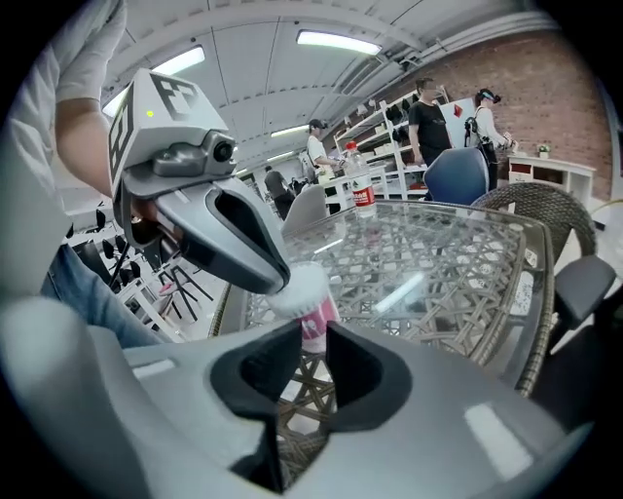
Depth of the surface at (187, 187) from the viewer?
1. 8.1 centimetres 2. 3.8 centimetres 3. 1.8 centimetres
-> 1
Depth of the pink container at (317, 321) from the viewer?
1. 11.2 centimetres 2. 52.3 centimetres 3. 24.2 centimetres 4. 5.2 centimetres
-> 1
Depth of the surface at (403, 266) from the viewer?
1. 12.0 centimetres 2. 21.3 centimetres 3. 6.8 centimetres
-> 2
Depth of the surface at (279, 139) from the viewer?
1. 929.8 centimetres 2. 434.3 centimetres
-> 2
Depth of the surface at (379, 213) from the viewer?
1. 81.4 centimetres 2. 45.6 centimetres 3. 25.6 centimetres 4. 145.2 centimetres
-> 2
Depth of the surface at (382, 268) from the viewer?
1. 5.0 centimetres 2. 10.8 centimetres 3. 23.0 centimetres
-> 3
